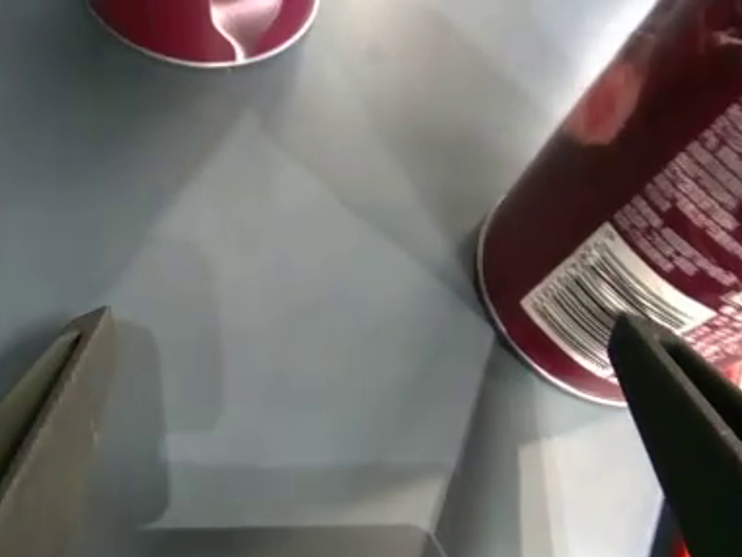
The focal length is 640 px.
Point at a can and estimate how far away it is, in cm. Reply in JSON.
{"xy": [193, 32], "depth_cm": 16.6}
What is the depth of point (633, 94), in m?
0.108
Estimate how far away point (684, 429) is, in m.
0.103
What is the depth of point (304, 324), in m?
0.152
